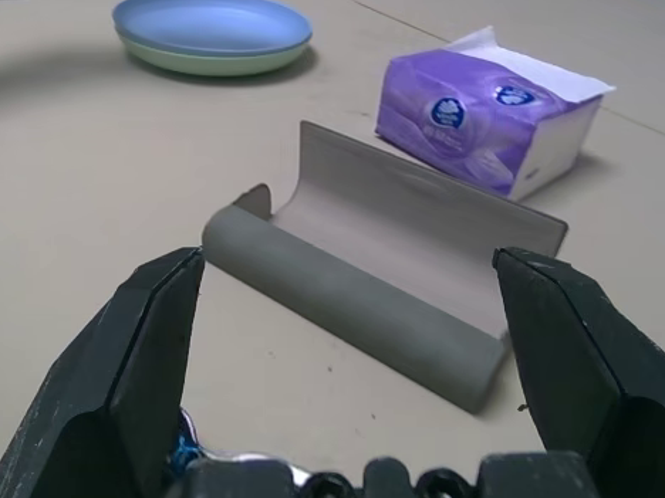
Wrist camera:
Query: How far from the camera would you say the surface at (280, 399) is?
Result: It's 0.228 m away.
Query: Which object lies further away from the lens, the surface at (182, 348) or the surface at (449, 77)?
Result: I'd go with the surface at (449, 77).
Query: Check whether the surface at (101, 34) lies at a greater depth than the surface at (66, 142). (Y/N)
Result: Y
Query: Answer this for the image: the surface at (625, 416) closer to the camera than the surface at (122, 118)? (Y/N)
Result: Y
Query: Measure how far the surface at (182, 348) and the surface at (66, 142) are from each other.
Result: Approximately 0.314 m.
